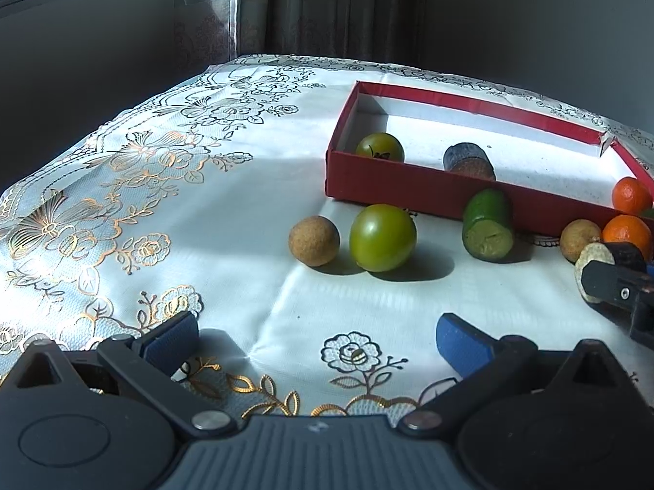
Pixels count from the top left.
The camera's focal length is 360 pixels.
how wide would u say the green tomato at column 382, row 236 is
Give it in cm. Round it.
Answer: 3 cm
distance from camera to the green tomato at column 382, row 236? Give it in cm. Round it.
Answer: 17 cm
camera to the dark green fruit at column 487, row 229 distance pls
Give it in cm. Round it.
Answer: 18 cm
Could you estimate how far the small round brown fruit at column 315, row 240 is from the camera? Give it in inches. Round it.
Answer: 7 in
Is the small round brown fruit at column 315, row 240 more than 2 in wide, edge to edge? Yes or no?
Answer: no
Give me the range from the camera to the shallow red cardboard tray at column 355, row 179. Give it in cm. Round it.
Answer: 22 cm
